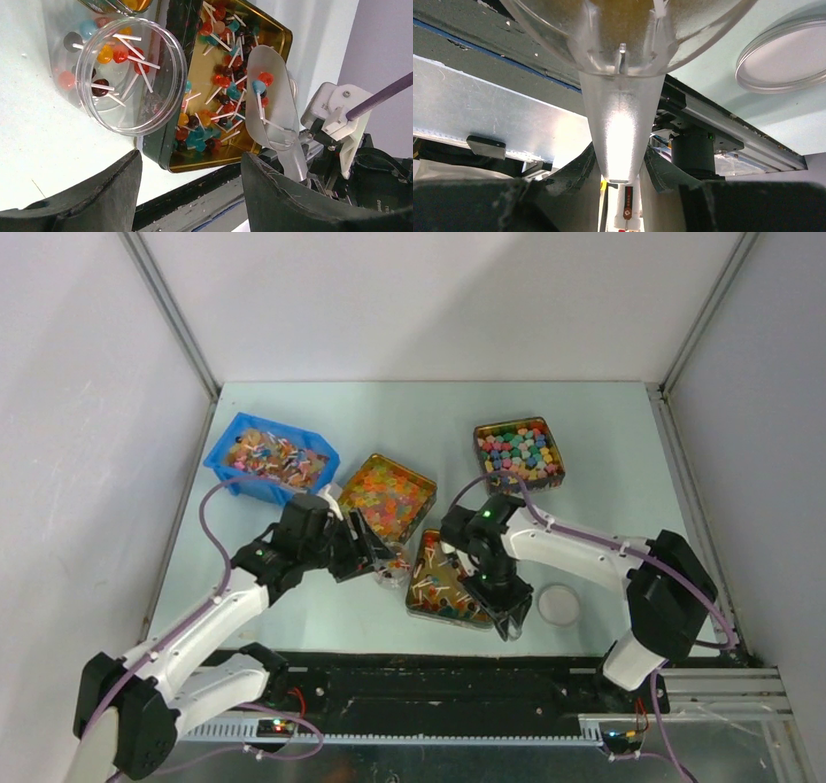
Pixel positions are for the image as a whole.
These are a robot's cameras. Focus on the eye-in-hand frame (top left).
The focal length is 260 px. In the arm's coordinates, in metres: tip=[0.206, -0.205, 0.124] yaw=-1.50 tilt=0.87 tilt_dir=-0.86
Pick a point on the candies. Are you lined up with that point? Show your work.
Candies: pixel (220, 77)
Going straight down, the gripper lands at: (98, 107)
Error right in the picture ≈ 0.158 m
Error up in the picture ≈ 0.003 m
Picture right, in the arm's axes = (cos(yaw), sin(yaw)) = (cos(-1.50), sin(-1.50)) = (0.071, -0.997)
Picture up, in the arm's axes = (-sin(yaw), cos(yaw)) = (0.997, 0.071)
Move = error right × picture right + error up × picture up = 0.158 × (0.071, -0.997) + 0.003 × (0.997, 0.071) = (0.014, -0.157) m
New position = tip + move = (0.206, -0.205) + (0.014, -0.157) = (0.220, -0.362) m
Distance to move = √(0.014² + (-0.157)²) = 0.158 m
Lined up (within 0.02 m)? 0.158 ≥ 0.02, so no
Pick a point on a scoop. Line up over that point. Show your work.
Scoop: pixel (271, 101)
Going straight down, the gripper lands at: (98, 107)
Error right in the picture ≈ 0.145 m
Error up in the picture ≈ -0.007 m, after correcting for the viewing angle (in raw pixels, the point is above the landing spot)
Picture right, in the arm's axes = (cos(yaw), sin(yaw)) = (cos(-1.50), sin(-1.50)) = (0.071, -0.997)
Picture up, in the arm's axes = (-sin(yaw), cos(yaw)) = (0.997, 0.071)
Move = error right × picture right + error up × picture up = 0.145 × (0.071, -0.997) + (-0.007) × (0.997, 0.071) = (0.003, -0.145) m
New position = tip + move = (0.206, -0.205) + (0.003, -0.145) = (0.209, -0.350) m
Distance to move = √(0.003² + (-0.145)²) = 0.145 m
Lined up to begin with (within 0.02 m)? 0.145 ≥ 0.02, so no
